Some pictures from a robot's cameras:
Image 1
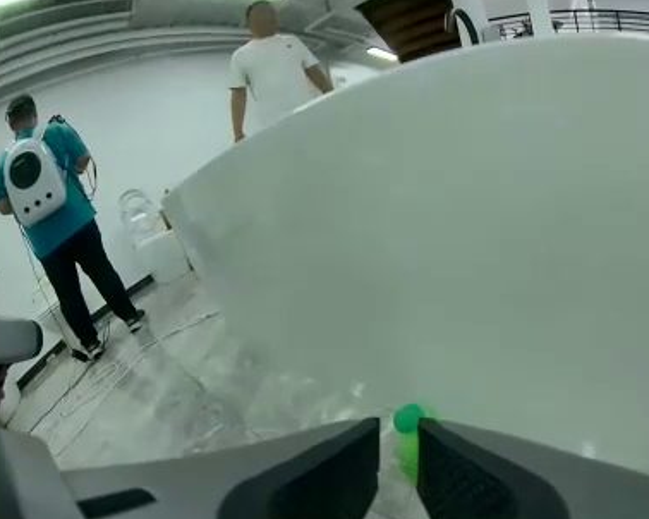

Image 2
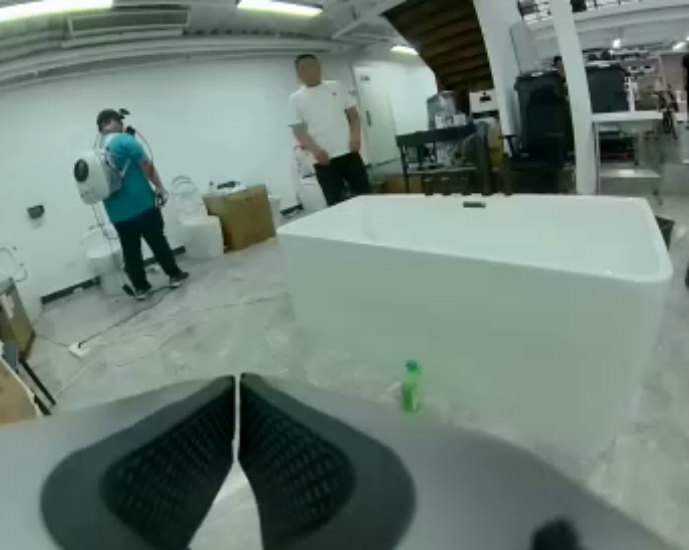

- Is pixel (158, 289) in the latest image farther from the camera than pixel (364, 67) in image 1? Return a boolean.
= false
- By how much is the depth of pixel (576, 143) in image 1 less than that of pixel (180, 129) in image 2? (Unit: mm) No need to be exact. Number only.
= 3013
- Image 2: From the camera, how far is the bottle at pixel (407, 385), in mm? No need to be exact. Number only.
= 1035
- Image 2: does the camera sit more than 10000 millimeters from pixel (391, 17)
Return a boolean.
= false
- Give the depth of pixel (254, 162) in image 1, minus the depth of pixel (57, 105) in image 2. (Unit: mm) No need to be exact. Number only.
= -1588
